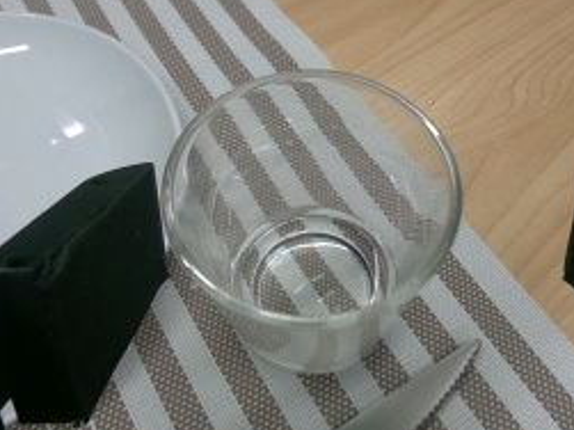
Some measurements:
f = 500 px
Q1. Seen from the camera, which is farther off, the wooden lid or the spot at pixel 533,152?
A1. Not in view

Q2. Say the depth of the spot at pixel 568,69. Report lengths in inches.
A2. 9.7

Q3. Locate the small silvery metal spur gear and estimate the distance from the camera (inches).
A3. No small silvery metal spur gear in view

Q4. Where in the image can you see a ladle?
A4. Ladle not found

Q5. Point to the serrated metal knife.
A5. 389,419

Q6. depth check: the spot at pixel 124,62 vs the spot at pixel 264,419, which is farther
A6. spot at pixel 124,62

